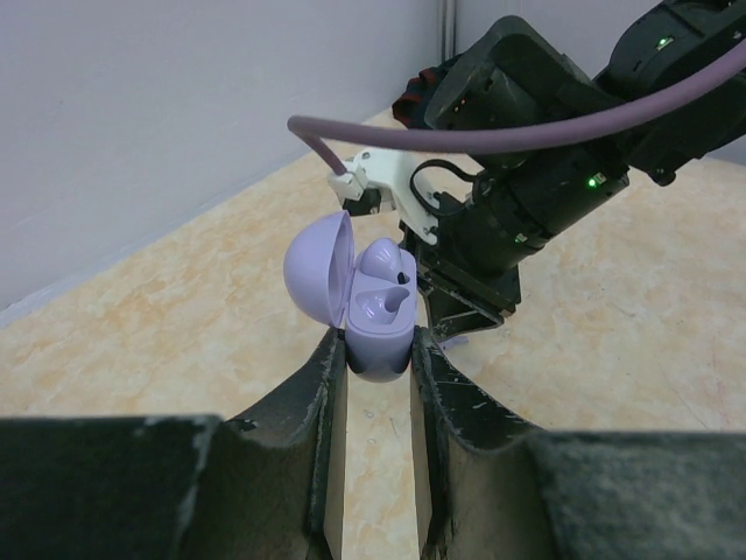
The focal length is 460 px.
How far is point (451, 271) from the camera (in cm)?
31.0
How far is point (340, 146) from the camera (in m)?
0.741
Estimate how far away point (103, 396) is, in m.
0.427
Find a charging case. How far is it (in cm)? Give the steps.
Location: (374, 302)
Endpoints: (307, 226), (411, 346)
Size in pixels = √((411 − 307)² + (346 − 226)²) = 159 px
True size ≈ 4.5 cm
Depth = focal length × true size / size in pixels = 460 × 4.5 / 159 = 13.0 cm
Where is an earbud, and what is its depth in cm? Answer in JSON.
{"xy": [381, 257], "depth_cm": 14.1}
